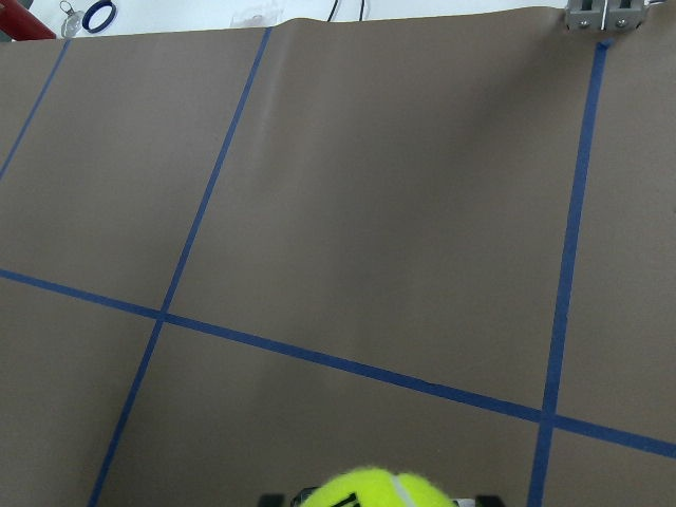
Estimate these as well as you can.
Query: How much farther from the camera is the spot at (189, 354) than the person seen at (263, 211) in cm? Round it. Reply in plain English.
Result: I can't see the person here.
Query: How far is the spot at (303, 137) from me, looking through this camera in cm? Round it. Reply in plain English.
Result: Its depth is about 56 cm.
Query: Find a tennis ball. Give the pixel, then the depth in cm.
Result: (385, 489), 15 cm
